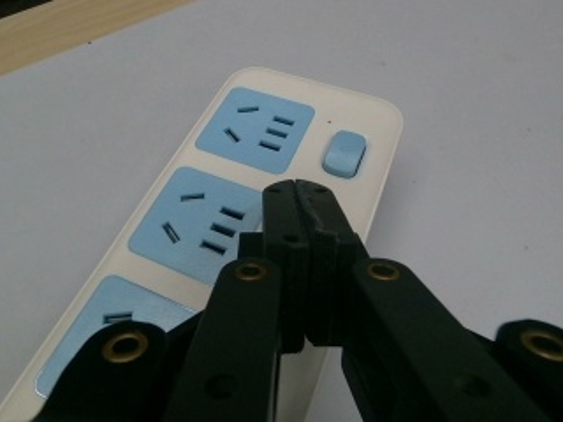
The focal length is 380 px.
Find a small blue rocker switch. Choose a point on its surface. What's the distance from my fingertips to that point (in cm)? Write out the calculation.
Where the fingertips would meet: pixel (300, 236), depth ≈ 11.4 cm
Small blue rocker switch: pixel (343, 153), depth ≈ 12.7 cm
Ahead = object depth - fingertip depth = 12.7 - 11.4 = 1.3 cm
Right of the fingertips ≈ 1.6 cm
Down from the fingertips ≈ -2.6 cm
Total distance = √(ahead² + right² + down²) = √(1.3² + 1.6² + (-2.6)²) = 3.3 cm
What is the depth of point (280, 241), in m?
0.079
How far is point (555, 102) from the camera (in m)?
0.175
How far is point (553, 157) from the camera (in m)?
0.159
